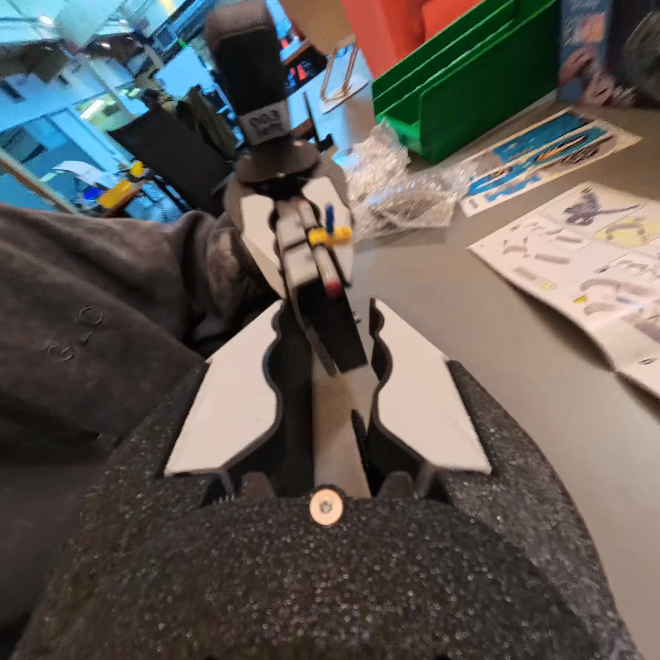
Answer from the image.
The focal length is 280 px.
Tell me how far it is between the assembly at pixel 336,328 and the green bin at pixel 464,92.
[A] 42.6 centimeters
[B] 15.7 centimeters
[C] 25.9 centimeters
[A]
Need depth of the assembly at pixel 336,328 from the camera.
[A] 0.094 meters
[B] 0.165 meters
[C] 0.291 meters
[B]
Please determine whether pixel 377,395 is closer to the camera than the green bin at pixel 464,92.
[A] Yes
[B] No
[A]
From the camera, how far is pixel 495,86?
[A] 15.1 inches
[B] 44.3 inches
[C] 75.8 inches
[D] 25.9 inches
[A]
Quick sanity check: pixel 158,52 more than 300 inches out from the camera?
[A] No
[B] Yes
[A]
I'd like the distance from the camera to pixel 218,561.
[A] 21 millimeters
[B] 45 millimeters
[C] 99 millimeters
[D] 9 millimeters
[B]
